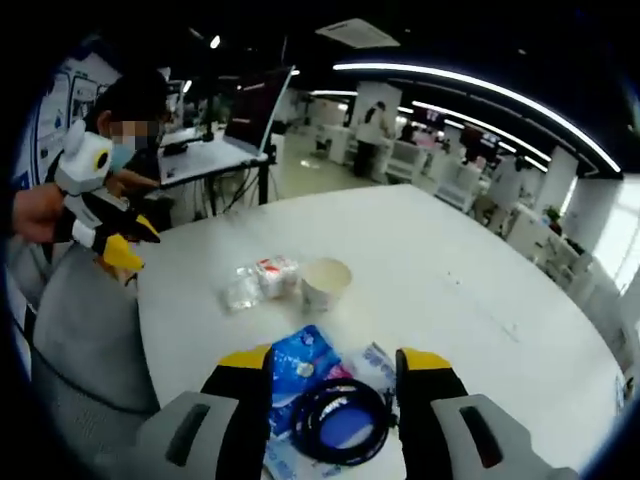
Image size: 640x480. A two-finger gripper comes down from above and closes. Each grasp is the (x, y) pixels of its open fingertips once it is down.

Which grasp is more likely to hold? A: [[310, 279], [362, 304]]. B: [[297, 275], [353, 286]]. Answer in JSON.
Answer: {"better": "B", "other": "finger_hits_object"}

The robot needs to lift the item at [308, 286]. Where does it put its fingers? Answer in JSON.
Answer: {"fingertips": [[293, 282], [353, 295]]}

